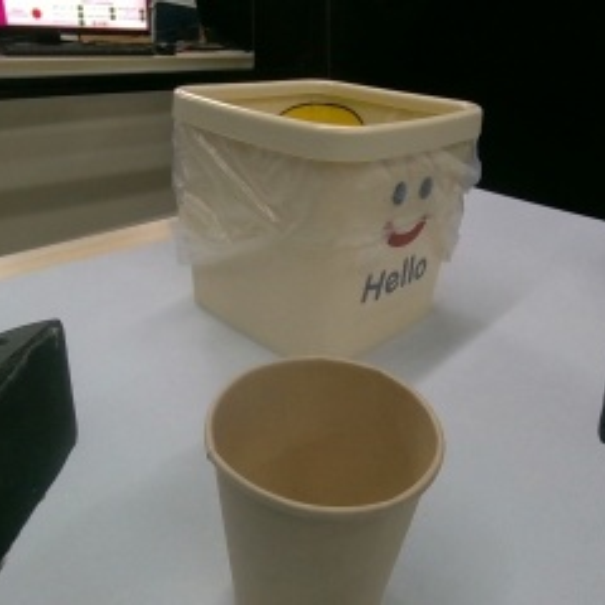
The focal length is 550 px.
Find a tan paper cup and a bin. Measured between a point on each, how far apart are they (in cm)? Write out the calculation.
Tan paper cup: pixel (323, 444), depth: about 21.1 cm
Bin: pixel (323, 177), depth: about 27.6 cm
Difference across the image: about 11.8 cm
Depth difference = 27.6 - 21.1 = 6.5 cm
Total distance = sqrt(difference across the image^2 + depth difference^2) = sqrt(11.8^2 + 6.5^2) = 13.5 cm
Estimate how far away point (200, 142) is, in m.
0.325
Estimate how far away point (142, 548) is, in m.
0.219
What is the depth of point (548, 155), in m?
0.968
